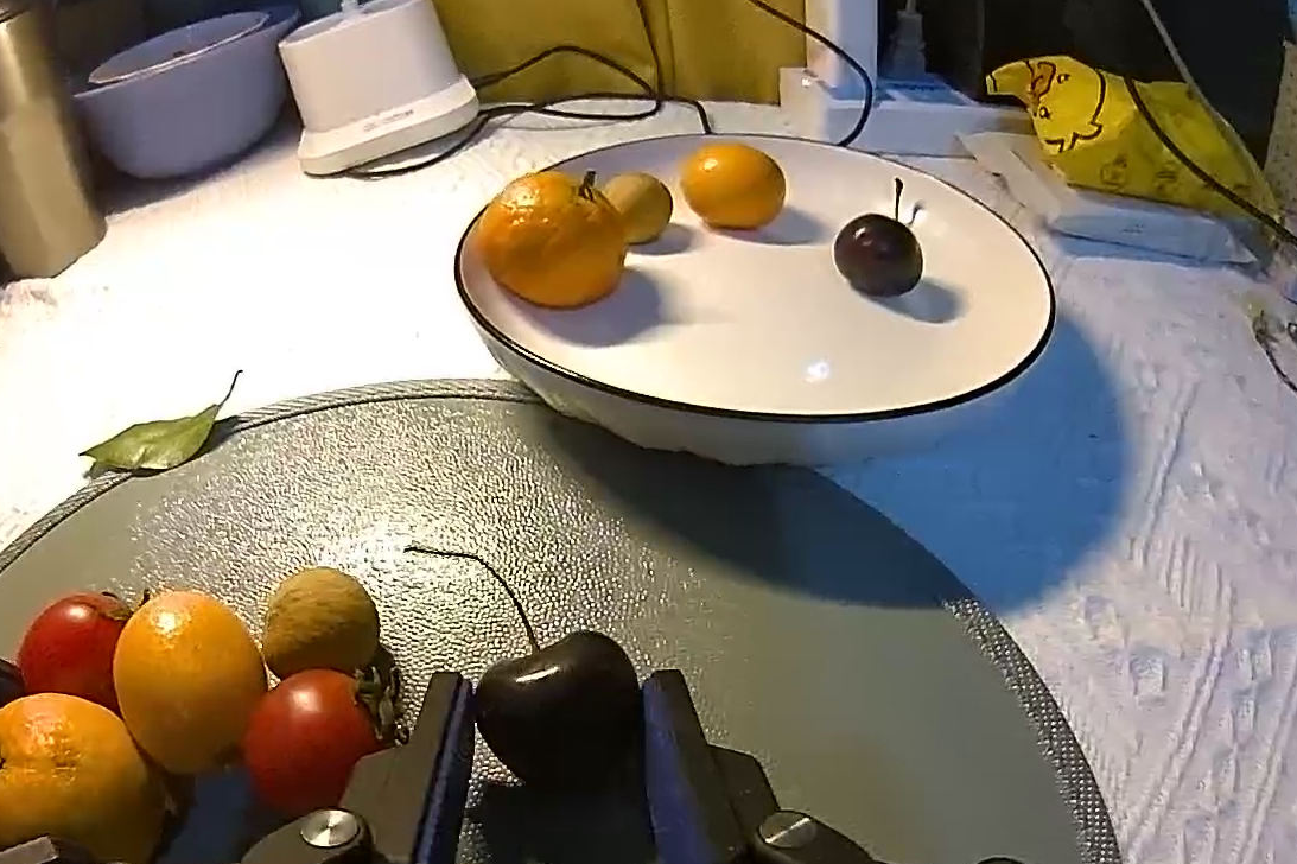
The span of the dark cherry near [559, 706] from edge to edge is 3 centimeters.
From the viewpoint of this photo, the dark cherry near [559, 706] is 12 centimeters away.
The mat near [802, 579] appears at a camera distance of 15 centimeters.
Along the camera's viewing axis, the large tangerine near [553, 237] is 20 centimeters out.
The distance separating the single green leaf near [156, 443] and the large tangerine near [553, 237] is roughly 14 centimeters.
